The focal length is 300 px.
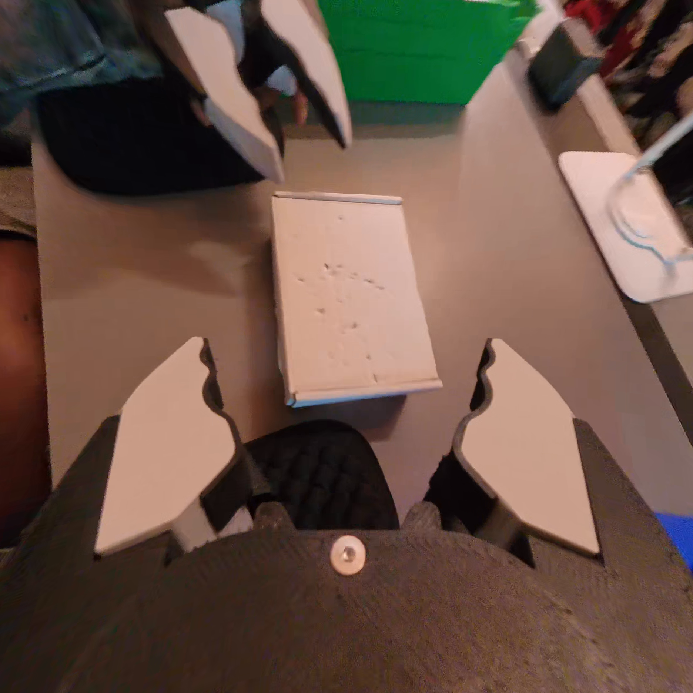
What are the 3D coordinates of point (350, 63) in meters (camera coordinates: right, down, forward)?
(0.004, -0.283, 0.303)

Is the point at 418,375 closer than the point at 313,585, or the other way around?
the point at 313,585

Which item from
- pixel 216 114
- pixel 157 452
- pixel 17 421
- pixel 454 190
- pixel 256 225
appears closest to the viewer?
pixel 157 452

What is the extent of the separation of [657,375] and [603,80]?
2.49 meters

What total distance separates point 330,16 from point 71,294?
310mm

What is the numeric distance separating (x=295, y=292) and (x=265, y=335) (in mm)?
58

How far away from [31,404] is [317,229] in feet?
0.75

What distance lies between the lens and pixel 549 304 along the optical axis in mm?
332

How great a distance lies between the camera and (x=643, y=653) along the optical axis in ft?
0.14

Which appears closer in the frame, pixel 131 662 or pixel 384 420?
pixel 131 662

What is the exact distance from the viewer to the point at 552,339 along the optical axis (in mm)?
319

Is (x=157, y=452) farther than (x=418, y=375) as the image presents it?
No

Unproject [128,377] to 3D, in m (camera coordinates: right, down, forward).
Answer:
(-0.154, 0.022, 0.212)

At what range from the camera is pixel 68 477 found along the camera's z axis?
6.6cm

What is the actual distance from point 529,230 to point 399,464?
316mm

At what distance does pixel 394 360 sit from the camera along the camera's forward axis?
20.7 cm

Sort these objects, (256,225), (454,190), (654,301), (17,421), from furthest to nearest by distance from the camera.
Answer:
(654,301) > (454,190) > (256,225) > (17,421)

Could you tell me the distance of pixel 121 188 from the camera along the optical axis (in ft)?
0.80

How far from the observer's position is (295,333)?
19.6 centimetres

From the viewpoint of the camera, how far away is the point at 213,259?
9.88 inches

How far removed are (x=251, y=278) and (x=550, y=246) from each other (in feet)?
1.14

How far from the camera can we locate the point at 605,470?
68 millimetres

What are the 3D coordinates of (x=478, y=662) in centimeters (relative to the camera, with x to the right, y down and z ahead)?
(1.7, 4.2, 3.9)
